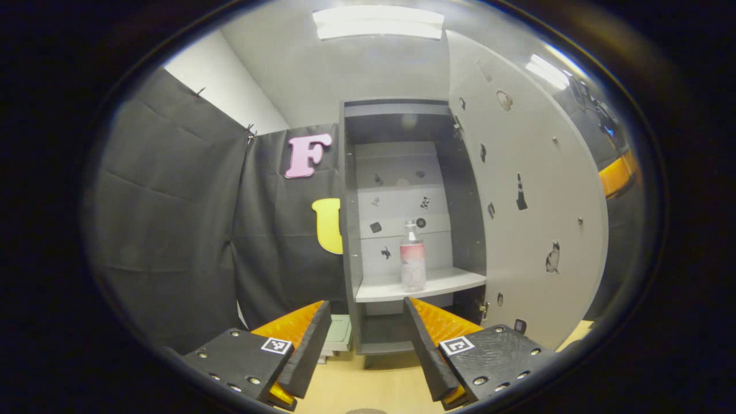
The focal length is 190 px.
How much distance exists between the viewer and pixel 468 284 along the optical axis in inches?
15.39

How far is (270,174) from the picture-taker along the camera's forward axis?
1.012 m

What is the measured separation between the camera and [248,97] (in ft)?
4.323

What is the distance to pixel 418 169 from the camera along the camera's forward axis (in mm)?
764

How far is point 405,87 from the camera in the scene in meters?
1.800

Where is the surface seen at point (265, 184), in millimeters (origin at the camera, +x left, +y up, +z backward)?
(619, 173, -993)

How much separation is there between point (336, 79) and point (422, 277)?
2.347m

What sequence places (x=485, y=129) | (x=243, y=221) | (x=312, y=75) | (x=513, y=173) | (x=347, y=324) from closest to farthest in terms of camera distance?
(x=513, y=173), (x=485, y=129), (x=347, y=324), (x=243, y=221), (x=312, y=75)

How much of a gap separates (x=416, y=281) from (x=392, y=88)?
7.843 feet

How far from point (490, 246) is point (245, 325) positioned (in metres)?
1.355

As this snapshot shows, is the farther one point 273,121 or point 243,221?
point 273,121

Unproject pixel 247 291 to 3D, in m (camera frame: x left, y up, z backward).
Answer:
(0.710, -0.556, -0.814)

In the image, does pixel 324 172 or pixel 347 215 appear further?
pixel 324 172

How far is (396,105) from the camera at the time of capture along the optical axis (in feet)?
1.706

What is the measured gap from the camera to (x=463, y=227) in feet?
1.876

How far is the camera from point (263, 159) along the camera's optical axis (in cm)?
104.4

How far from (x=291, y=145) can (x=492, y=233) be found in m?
1.208

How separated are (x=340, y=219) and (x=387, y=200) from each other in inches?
11.91

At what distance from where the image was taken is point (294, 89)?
171.3 cm

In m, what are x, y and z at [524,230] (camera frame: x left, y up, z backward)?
(-0.304, -0.046, -0.258)

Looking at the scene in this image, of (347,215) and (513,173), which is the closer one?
(513,173)

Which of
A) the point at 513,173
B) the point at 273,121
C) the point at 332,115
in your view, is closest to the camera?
the point at 513,173

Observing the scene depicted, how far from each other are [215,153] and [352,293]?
1.133 metres
